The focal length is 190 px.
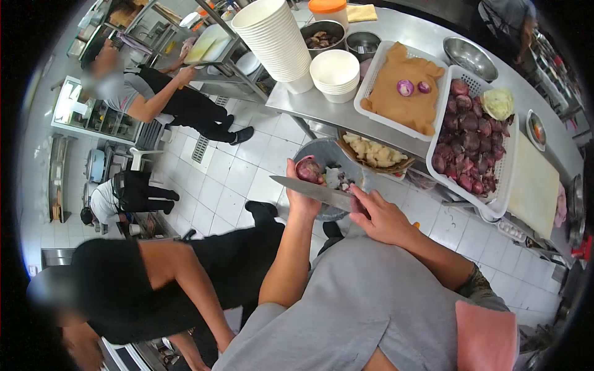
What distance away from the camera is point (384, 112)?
497mm

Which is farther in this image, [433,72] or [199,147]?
[199,147]

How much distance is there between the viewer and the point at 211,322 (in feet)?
1.18

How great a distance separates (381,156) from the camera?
0.76 metres

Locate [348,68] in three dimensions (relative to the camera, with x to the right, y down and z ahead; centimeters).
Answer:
(11.3, -34.8, 46.7)

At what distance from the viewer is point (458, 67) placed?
37.2 cm

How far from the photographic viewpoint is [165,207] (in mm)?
2082

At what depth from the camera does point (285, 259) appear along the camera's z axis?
0.38 meters

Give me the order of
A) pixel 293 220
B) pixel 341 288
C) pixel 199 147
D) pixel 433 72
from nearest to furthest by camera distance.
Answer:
1. pixel 341 288
2. pixel 293 220
3. pixel 433 72
4. pixel 199 147

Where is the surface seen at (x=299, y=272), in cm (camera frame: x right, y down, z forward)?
(-2.0, 17.9, 37.5)

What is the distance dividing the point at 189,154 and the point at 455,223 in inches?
114.89

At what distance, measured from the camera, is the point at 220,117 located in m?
1.66

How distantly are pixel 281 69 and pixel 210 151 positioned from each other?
5.825ft

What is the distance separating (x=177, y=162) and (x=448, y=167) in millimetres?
2718

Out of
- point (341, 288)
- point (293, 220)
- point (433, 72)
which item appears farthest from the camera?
point (433, 72)

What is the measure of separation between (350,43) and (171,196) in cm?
260.7

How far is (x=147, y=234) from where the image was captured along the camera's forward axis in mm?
1629

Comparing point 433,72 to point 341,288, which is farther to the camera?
point 433,72

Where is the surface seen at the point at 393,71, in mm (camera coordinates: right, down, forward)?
(280, -387, 504)

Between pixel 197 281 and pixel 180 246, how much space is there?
10.9 cm

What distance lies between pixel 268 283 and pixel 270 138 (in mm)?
1482

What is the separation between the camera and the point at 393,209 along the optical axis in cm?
37.6

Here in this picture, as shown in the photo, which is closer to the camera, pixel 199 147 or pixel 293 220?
pixel 293 220
